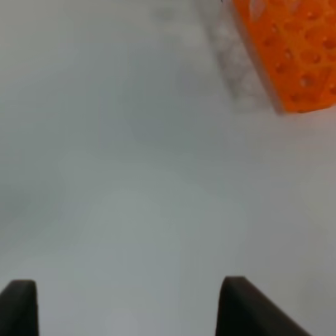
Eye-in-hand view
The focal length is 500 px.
need to line up on the rack at <309, 49>, how much each way
A rough figure will do. right: 0.15m, up: 0.02m
Please estimate how far the rack at <309, 49> lies ahead of the gripper tips along its pointing axis. A rough figure will do. 0.30m
